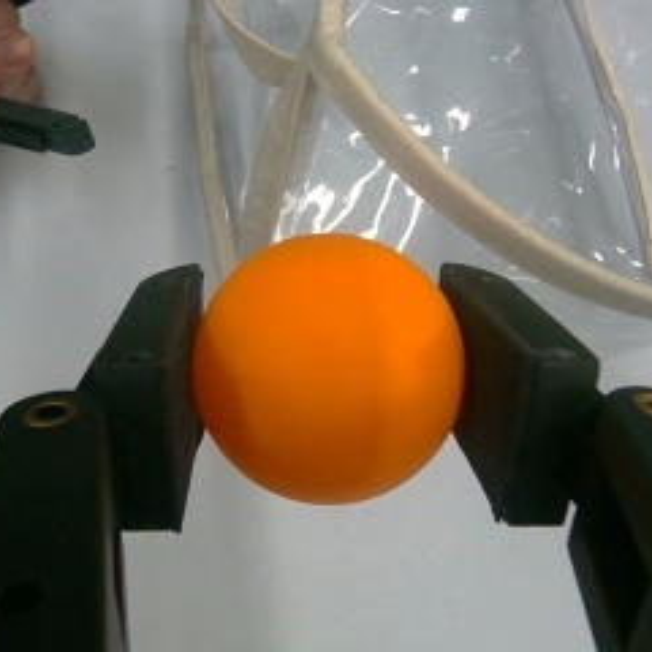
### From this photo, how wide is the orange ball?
4.2 centimetres

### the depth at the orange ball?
8.7 centimetres

